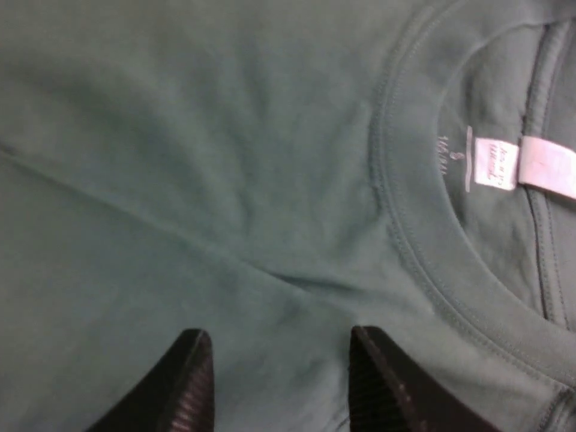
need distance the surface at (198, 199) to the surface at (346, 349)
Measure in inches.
Estimated: 3.4 inches.
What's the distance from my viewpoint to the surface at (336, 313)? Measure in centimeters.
Depth: 22.3 centimeters.
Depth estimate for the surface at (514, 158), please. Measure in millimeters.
It's roughly 245 millimeters from the lens.
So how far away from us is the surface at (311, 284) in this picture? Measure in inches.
8.8 inches from the camera.
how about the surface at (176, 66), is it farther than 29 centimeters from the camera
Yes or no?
No.
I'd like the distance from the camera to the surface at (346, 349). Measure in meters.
The surface at (346, 349) sits about 0.221 meters away.
